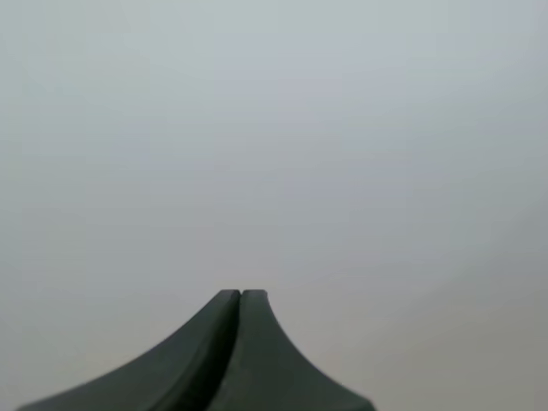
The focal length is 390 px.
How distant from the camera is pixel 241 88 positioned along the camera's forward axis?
16.02 inches

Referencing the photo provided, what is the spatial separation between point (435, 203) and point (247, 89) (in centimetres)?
23.3

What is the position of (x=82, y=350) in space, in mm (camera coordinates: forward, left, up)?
(438, 215, -163)

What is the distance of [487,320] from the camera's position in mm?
421

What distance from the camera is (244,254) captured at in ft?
1.383

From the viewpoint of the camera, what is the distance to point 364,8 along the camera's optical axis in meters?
0.398

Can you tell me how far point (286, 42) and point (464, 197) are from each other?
0.250 m

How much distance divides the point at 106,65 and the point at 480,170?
410 millimetres

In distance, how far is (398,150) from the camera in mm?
407

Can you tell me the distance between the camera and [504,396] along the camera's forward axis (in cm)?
42.8

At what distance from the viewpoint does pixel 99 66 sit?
409 millimetres

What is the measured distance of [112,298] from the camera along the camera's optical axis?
431 millimetres

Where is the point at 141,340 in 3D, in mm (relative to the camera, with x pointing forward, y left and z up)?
(435, 147, -151)

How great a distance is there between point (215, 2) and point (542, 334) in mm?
505

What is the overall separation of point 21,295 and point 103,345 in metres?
0.105

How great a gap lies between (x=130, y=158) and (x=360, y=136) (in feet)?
0.799

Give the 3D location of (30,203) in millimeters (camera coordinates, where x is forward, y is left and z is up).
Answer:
(422, 261, 2)

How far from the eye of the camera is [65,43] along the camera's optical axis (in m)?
0.408
